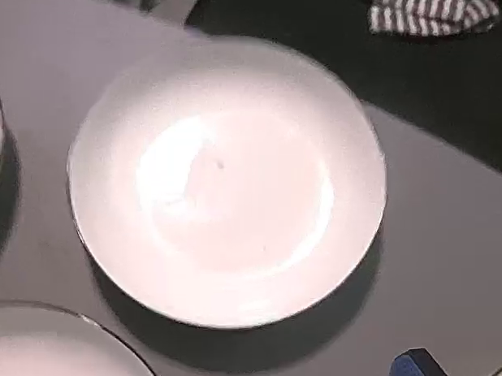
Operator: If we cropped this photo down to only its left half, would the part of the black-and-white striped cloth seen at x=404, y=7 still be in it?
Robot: no
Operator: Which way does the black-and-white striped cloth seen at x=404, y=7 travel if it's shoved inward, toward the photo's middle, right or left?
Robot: left
